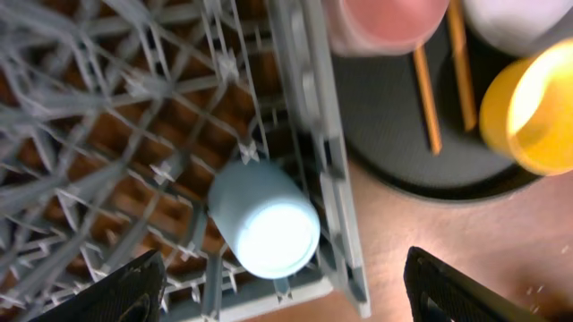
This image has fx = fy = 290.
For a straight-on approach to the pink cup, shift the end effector 58 mm right and 68 mm up.
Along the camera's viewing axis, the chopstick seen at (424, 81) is 282 mm out.
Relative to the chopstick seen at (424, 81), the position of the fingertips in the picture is lower.
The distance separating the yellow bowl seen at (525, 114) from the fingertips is 351 mm.
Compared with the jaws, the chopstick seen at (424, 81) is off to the right.
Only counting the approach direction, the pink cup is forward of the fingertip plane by 133 mm.
